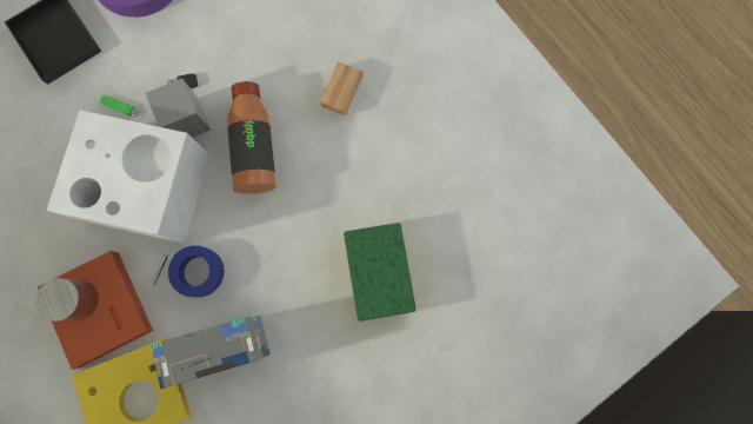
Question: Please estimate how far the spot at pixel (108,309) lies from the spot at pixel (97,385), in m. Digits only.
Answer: 0.077

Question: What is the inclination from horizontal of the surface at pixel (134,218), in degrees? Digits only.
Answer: 0

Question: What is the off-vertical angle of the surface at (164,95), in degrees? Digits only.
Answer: 90

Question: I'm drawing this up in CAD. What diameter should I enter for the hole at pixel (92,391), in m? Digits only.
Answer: 0.009

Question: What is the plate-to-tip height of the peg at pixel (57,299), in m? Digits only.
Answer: 0.040

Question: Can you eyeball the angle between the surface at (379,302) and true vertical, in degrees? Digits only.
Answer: 90

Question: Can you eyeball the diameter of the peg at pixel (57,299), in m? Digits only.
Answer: 0.040

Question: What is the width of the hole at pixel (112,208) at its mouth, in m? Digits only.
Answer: 0.013

